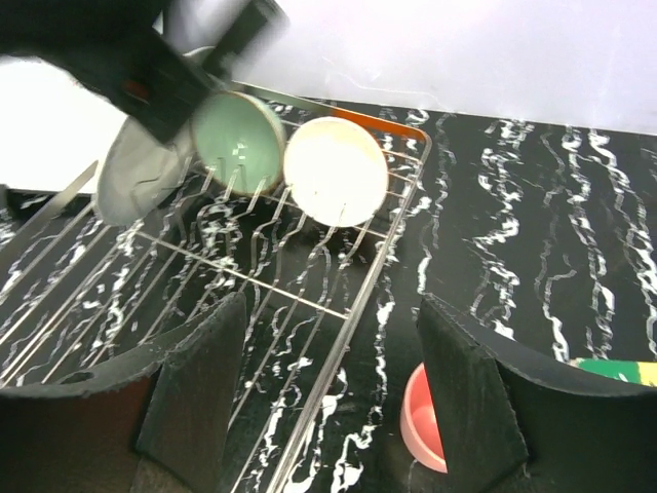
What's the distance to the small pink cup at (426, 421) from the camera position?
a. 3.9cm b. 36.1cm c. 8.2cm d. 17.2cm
b
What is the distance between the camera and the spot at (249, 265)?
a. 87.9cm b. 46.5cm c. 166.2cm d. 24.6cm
b
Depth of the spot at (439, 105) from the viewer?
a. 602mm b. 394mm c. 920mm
a
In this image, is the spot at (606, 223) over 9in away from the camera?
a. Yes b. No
a
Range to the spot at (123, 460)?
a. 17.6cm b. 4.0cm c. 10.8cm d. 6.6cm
d
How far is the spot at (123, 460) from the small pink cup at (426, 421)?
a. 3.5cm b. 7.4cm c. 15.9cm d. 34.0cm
d
